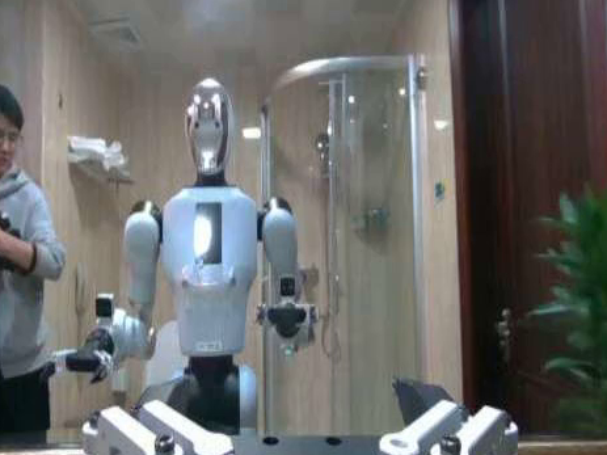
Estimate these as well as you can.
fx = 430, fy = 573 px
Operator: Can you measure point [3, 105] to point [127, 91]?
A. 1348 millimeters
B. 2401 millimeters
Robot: A
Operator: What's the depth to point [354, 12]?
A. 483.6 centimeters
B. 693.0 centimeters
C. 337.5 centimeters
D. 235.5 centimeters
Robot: D
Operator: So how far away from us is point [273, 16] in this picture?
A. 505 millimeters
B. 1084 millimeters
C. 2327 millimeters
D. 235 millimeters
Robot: C
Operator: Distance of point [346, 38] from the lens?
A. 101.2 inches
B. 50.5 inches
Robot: A
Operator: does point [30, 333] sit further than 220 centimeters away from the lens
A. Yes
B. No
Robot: B
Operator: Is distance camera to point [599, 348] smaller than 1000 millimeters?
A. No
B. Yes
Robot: B
